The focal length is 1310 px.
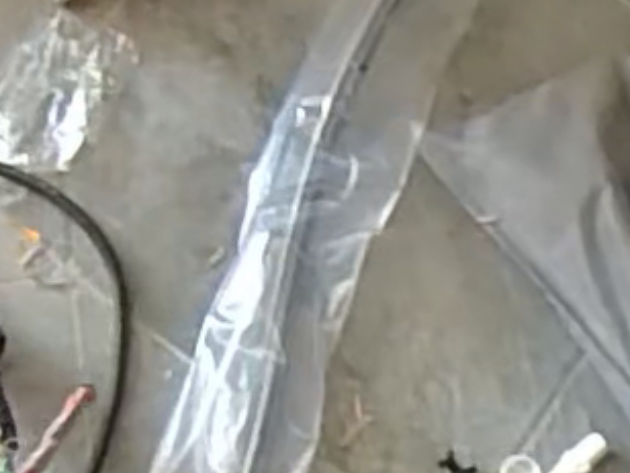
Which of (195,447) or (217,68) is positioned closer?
(195,447)

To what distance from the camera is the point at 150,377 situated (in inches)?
24.49

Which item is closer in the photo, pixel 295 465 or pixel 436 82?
pixel 295 465

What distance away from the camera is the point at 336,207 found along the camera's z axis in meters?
0.629

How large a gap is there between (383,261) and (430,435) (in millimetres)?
88

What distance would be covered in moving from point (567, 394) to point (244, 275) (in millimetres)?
166

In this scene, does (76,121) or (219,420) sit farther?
(76,121)

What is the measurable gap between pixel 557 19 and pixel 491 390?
195mm

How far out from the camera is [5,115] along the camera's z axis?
0.656m

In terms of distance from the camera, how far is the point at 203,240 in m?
0.646

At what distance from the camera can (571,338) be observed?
637 mm

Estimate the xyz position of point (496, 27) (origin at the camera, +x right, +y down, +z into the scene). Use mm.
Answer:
(94, -108, 674)

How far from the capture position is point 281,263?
24.55 inches

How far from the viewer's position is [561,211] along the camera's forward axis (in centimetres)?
60.8

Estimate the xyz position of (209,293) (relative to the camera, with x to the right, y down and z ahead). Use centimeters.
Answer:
(-5.0, 2.7, 62.9)

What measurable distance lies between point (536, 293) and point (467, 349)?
4.4 cm

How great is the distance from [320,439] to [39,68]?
235 millimetres

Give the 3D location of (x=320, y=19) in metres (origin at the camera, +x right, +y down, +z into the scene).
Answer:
(0.003, -0.113, 0.680)

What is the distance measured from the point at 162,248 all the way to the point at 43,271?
58 millimetres

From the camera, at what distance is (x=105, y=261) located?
25.05 inches

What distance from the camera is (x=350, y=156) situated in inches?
24.91
